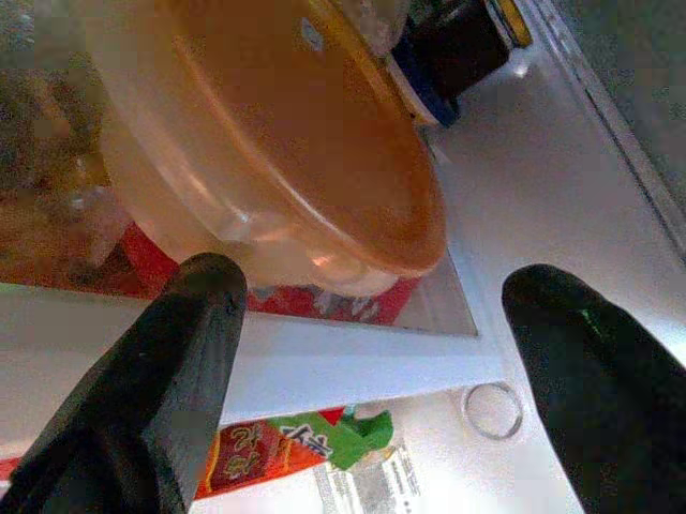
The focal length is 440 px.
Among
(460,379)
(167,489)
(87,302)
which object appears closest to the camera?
(167,489)

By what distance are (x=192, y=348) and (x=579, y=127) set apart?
353mm

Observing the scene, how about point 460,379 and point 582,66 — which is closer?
point 460,379

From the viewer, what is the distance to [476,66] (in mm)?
354

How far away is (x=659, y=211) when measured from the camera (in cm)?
29.7

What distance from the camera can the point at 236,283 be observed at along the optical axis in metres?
0.092

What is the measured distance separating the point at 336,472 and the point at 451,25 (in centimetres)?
40.7

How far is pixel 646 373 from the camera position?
0.062m

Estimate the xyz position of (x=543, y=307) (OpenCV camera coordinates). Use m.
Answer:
(0.038, 0.010, 0.085)

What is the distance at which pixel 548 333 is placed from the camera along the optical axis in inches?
3.33

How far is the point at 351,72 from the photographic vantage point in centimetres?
20.2

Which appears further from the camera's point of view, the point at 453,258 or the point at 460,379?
the point at 453,258

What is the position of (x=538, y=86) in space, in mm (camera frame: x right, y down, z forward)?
(156, -139, 356)

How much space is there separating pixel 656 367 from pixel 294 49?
0.482ft

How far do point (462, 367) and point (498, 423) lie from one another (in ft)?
0.368

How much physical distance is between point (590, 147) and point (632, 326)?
305 mm

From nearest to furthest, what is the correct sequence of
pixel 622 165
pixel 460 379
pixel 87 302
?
pixel 87 302 → pixel 460 379 → pixel 622 165

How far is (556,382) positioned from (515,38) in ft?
1.091

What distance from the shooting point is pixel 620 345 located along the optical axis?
6.7 cm

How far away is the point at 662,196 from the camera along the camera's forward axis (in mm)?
297

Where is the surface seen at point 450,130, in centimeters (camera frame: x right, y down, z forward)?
(9.2, -11.4, 39.6)

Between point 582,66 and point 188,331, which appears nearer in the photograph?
point 188,331

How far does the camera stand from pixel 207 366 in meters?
0.075
